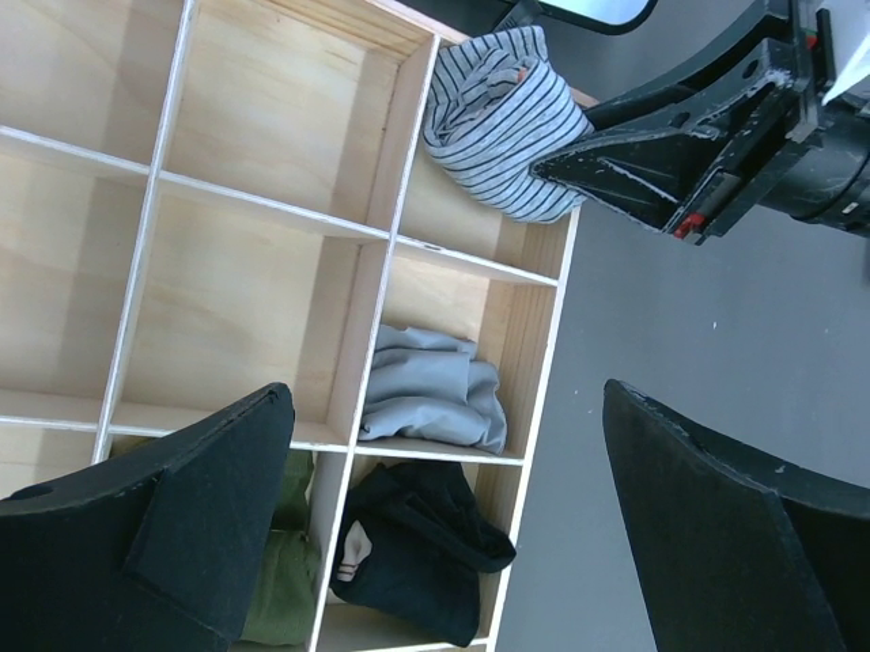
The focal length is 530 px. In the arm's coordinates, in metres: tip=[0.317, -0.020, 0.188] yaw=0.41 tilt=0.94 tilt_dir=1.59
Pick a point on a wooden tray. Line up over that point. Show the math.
Wooden tray: at (224, 203)
Going straight down, the gripper lands at: (313, 354)
Error right in the image ~ -0.048 m
Error up in the image ~ 0.076 m
Image right, in the arm's axes = (cos(yaw), sin(yaw)) = (cos(0.41), sin(0.41)) = (0.917, 0.399)
Image up, in the arm's axes = (-sin(yaw), cos(yaw)) = (-0.399, 0.917)
Move = error right * image right + error up * image up = -0.048 * (0.917, 0.399) + 0.076 * (-0.399, 0.917) = (-0.074, 0.051) m
Target = tip + move = (0.317, -0.020) + (-0.074, 0.051) = (0.243, 0.031) m
Distance to move = sqrt((-0.074)**2 + 0.051**2) = 0.090 m
Lined up before moving (within 0.02 m)? 0.090 >= 0.02, so no
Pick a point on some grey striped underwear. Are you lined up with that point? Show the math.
Grey striped underwear: at (499, 107)
Going straight down, the gripper lands at: (313, 354)
Error right in the image ~ 0.077 m
Error up in the image ~ 0.124 m
Image right, in the arm's axes = (cos(yaw), sin(yaw)) = (cos(0.41), sin(0.41)) = (0.917, 0.399)
Image up, in the arm's axes = (-sin(yaw), cos(yaw)) = (-0.399, 0.917)
Move = error right * image right + error up * image up = 0.077 * (0.917, 0.399) + 0.124 * (-0.399, 0.917) = (0.021, 0.144) m
Target = tip + move = (0.317, -0.020) + (0.021, 0.144) = (0.338, 0.124) m
Distance to move = sqrt(0.021**2 + 0.144**2) = 0.146 m
Lined up (within 0.02 m)? 0.146 >= 0.02, so no
